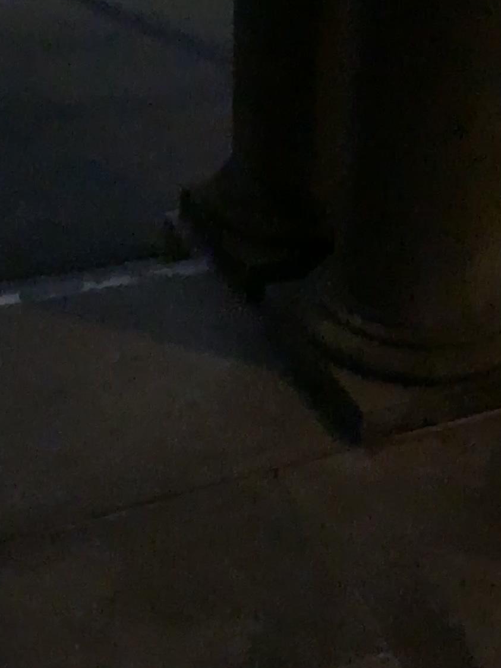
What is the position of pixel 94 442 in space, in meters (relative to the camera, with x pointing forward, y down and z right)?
(2.08, 0.24, -0.34)

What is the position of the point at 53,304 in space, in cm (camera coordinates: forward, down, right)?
(259, -8, -53)

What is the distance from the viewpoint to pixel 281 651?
64.1 inches

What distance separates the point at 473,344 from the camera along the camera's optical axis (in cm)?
216

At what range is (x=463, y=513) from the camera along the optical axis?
1.92m

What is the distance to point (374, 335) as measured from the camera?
2128 mm

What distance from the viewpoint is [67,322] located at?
2505 millimetres

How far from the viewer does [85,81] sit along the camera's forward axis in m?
4.65

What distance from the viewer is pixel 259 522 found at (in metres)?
1.89

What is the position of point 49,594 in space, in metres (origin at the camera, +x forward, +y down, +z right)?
(1.73, 0.47, -0.37)

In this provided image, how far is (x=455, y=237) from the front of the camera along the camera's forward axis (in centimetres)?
202

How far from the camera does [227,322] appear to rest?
8.29 feet
